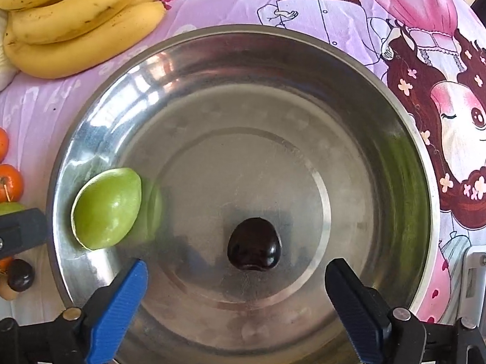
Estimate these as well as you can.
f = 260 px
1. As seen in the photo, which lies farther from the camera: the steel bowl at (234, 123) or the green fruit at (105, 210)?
the steel bowl
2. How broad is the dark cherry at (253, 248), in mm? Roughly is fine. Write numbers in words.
twenty-eight millimetres
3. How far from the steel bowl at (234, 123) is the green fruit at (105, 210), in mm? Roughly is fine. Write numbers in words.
ninety-seven millimetres
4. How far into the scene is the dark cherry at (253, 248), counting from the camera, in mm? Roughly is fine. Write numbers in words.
one hundred thirty-one millimetres
